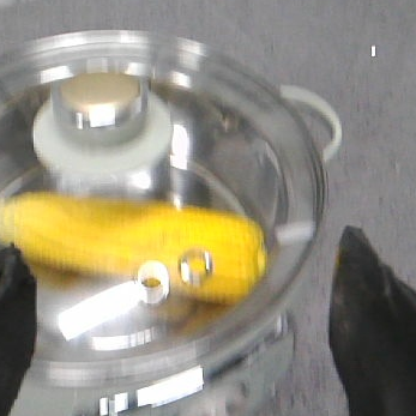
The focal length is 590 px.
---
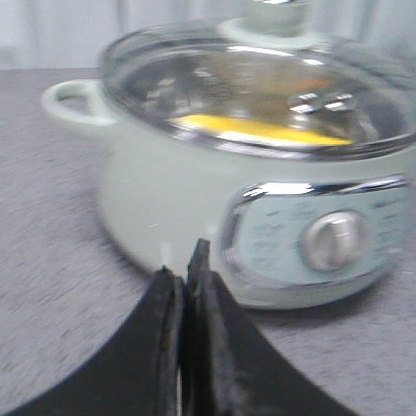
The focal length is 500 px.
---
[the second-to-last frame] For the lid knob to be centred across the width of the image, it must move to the right.
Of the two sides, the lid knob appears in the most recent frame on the right.
